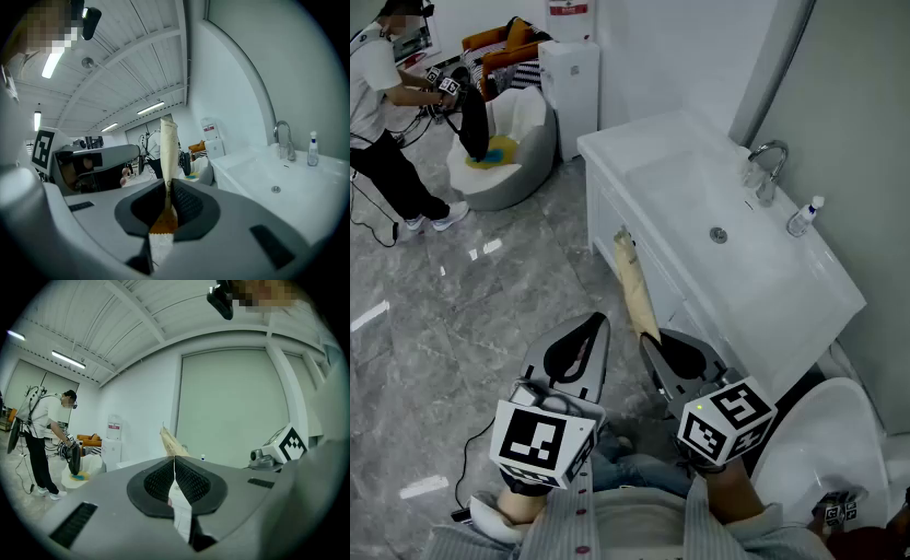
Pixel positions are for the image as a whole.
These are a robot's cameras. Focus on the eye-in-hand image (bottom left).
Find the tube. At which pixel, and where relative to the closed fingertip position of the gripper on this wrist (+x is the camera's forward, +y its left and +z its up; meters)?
[170, 443], offset (0.058, 0.018, 0.003)

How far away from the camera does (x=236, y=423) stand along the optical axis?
819mm

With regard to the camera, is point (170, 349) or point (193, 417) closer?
point (193, 417)

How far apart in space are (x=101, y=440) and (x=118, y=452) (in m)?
1.318

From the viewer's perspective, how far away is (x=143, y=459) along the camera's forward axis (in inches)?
34.27

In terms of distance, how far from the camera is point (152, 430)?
1121 mm

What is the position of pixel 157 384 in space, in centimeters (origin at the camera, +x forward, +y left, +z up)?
(127.8, 29.0, 56.2)

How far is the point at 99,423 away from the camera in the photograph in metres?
2.225

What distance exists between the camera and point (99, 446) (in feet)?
4.855

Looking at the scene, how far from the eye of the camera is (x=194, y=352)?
126.9cm

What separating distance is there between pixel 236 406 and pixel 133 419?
1584mm

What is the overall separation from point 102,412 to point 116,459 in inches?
76.26

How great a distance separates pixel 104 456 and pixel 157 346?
7.320 feet

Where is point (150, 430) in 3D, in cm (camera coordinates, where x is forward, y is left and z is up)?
(113.4, 35.2, -16.7)

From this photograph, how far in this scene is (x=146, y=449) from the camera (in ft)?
3.584

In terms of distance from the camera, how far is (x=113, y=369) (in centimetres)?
197.0

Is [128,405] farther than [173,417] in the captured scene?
Yes

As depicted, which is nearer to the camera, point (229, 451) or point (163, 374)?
point (229, 451)
